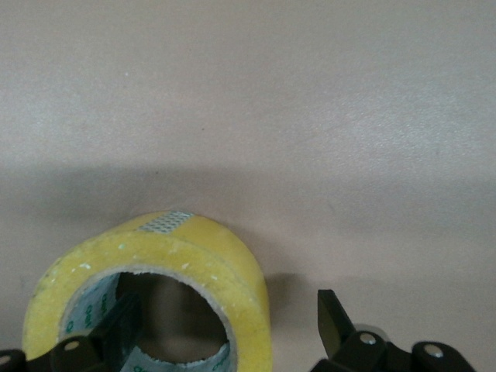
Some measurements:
[INFO] TCP aim correction toward the tape @ (181, 246): 0.7 in to the left, 1.6 in up
